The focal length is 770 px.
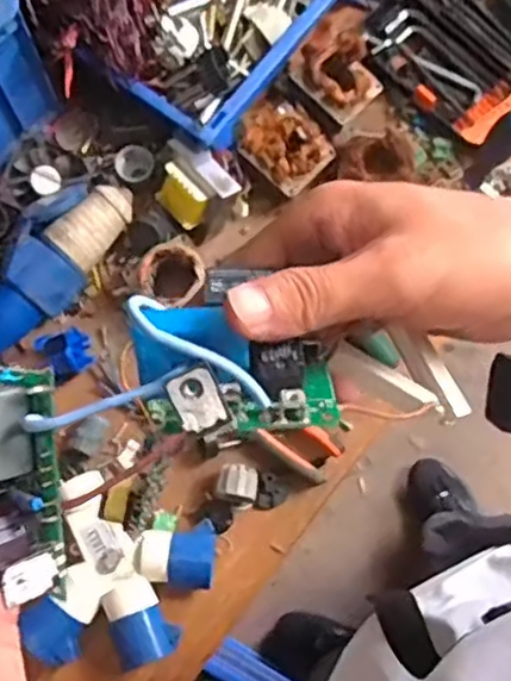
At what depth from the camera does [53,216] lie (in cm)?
79.3

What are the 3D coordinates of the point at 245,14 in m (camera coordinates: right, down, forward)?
(-0.010, -0.342, 0.844)

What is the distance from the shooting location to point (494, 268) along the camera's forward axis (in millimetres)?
248

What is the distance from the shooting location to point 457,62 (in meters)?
0.928

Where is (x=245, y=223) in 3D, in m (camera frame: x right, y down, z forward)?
(-0.010, -0.129, 0.874)

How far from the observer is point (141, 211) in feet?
2.848

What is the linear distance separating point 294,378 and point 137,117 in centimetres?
69.3

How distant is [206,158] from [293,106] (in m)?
0.133

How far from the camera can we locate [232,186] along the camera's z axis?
829 mm

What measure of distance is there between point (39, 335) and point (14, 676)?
0.582m

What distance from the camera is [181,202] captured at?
836 millimetres

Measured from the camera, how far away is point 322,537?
4.882 feet

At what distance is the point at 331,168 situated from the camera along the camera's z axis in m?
0.864

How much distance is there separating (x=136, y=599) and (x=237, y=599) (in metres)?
0.105

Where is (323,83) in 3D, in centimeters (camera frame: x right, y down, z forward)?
(7.5, -27.9, 86.6)

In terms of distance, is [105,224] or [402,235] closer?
[402,235]

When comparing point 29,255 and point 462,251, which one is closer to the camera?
point 462,251

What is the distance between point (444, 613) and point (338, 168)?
1.669 feet

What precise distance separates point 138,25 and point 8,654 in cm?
69.6

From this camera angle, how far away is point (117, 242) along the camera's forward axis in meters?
0.863
